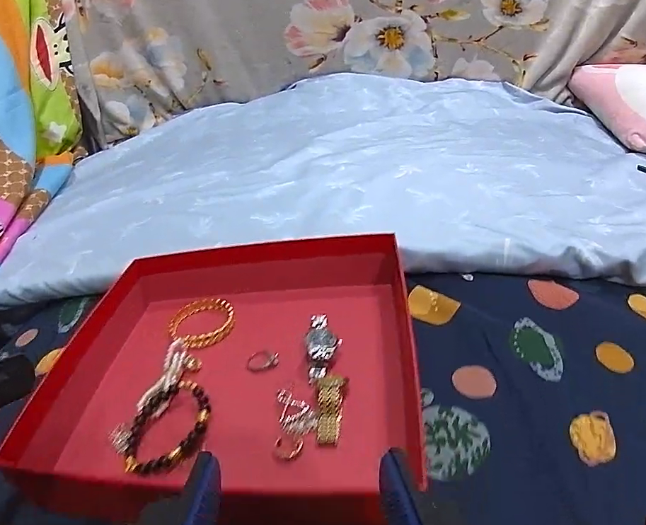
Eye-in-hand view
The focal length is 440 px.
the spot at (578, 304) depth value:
0.33 m.
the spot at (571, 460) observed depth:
0.20 m.
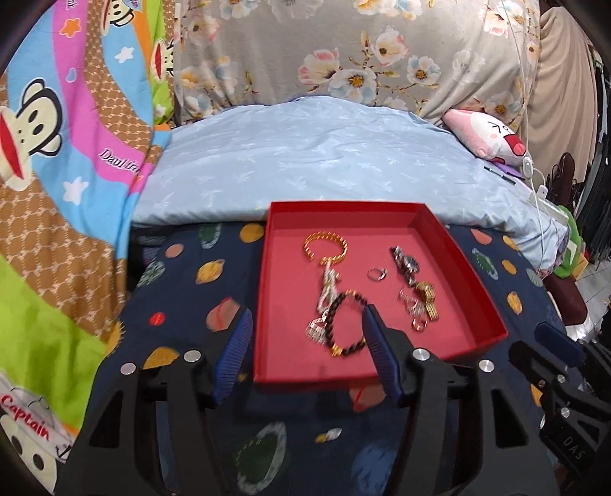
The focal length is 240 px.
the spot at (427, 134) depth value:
0.81 m.
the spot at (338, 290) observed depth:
0.27 m.
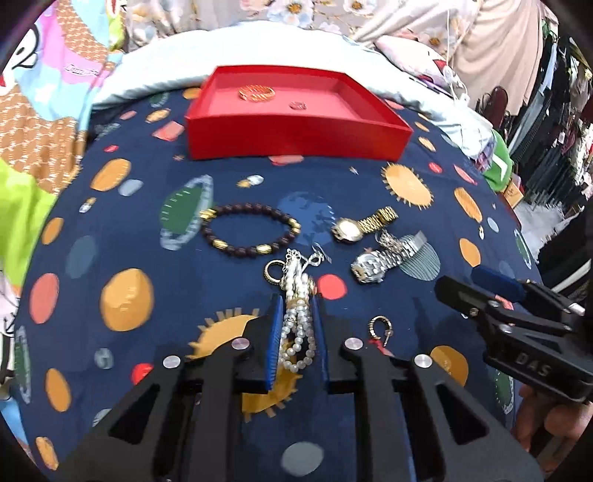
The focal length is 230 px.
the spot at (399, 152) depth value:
0.24 m.
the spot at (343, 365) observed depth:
0.07 m.
